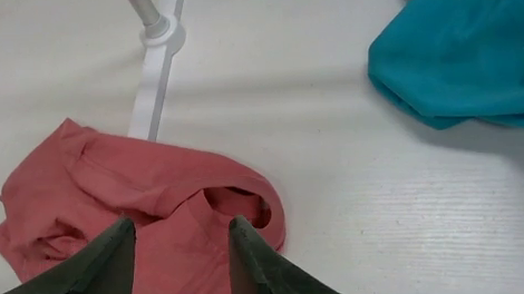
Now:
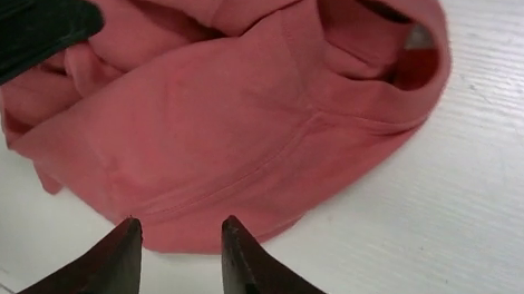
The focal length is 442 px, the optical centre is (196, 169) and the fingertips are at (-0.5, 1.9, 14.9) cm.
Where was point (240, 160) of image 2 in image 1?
[180, 285]
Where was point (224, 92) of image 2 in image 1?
[164, 247]
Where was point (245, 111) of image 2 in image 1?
[177, 256]
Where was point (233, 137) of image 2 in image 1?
[173, 272]
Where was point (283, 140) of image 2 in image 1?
[203, 270]
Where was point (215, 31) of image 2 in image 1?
[157, 217]
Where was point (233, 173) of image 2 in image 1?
out of view
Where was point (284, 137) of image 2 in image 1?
[204, 268]
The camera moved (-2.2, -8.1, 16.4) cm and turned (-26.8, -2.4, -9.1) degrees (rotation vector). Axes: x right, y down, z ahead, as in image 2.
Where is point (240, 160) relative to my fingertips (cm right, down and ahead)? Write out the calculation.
Match in image 1: (180, 285)
Lens distortion: small
With the camera's turn undone = (180, 285) rotated by (26.8, 2.4, 9.1) degrees = (197, 73)
Shift in y = 73 - 160 = -87 px
Pixels from centre = 73 - 169 = -96 px
Depth = (focal length · move down - pixels from centre · move ahead) / shift = (442 · (-8.1) - (-96) · 16.4) / (-87) = (-3580.2 - (-1574.4)) / (-87) = -2005.8 / (-87) = 23.1 cm
Right of the camera = (x - centre x) · depth / focal length = (240 - 196) · 23.1 / 442 = 2.3 cm
Down from the camera = (y - centre y) · depth / focal length = (160 - 169) · 23.1 / 442 = -0.5 cm
From the fingertips = (right, down, depth) - fingertips = (2.3, -0.5, 23.1) - (-0.5, 1.9, 14.9) = (2.8, -2.4, 8.2) cm
Between the fingers? no
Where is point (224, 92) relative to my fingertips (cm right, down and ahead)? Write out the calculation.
Match in image 1: (164, 247)
Lens distortion: small
With the camera's turn undone = (164, 247) rotated by (26.8, 2.4, 9.1) degrees = (187, 32)
Shift in y = 32 - 92 = -60 px
Pixels from centre = 32 - 169 = -137 px
Depth = (focal length · move down - pixels from centre · move ahead) / shift = (442 · (-8.1) - (-137) · 16.4) / (-60) = (-3580.2 - (-2246.8)) / (-60) = -1333.4 / (-60) = 22.2 cm
Right of the camera = (x - centre x) · depth / focal length = (224 - 196) · 22.2 / 442 = 1.4 cm
Down from the camera = (y - centre y) · depth / focal length = (92 - 169) · 22.2 / 442 = -3.9 cm
From the fingertips = (right, down, depth) - fingertips = (1.4, -3.9, 22.2) - (-0.5, 1.9, 14.9) = (1.9, -5.8, 7.3) cm
Between the fingers? no
